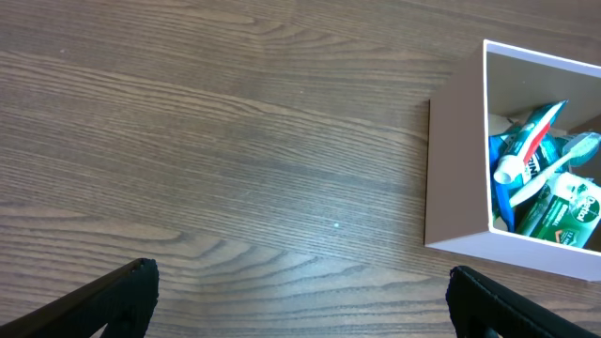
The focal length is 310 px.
Operator: Are my finger tips less than 10 cm off from the toothpaste tube @ <518, 154>? Return a boolean.
Robot: false
